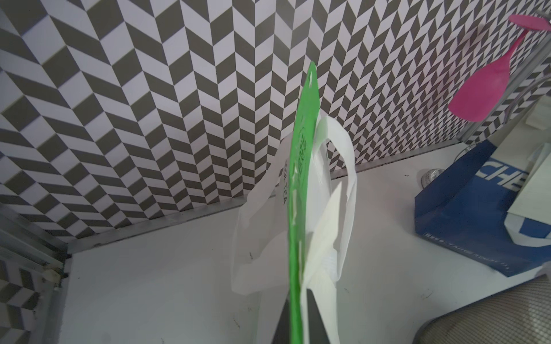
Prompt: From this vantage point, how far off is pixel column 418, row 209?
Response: 45.0cm

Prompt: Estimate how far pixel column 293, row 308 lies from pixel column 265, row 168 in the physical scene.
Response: 34.6cm

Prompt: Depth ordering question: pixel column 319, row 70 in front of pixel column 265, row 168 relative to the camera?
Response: yes

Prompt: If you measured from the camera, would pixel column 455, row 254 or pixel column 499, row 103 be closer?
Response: pixel column 455, row 254

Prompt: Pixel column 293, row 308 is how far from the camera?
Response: 7.1cm

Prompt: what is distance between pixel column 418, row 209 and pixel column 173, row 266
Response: 51.1cm

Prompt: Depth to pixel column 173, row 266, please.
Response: 31.1cm

